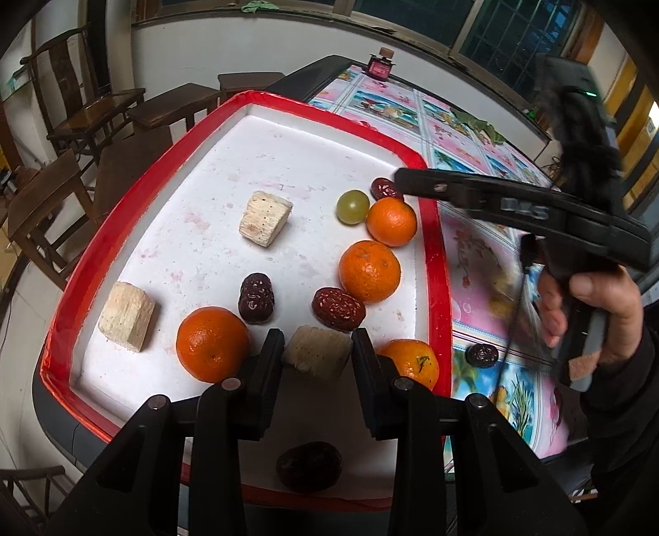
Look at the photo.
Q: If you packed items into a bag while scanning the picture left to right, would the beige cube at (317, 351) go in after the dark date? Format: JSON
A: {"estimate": "no"}
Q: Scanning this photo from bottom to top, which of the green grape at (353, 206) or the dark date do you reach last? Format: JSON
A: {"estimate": "the green grape"}
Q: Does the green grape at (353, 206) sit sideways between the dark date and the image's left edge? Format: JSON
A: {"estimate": "yes"}
